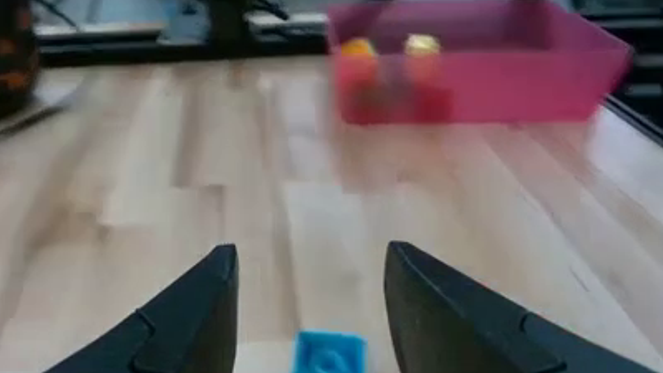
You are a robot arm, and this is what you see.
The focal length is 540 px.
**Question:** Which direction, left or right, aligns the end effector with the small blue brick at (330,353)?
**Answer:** For the small blue brick at (330,353), it's right.

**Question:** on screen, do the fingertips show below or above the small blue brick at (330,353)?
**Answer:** The fingertips appear above the small blue brick at (330,353) in the image.

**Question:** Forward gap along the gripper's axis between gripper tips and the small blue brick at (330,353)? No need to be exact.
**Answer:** The small blue brick at (330,353): 11 centimeters.

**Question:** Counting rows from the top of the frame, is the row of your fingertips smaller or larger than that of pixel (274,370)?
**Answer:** The row number is smaller for the fingertips.

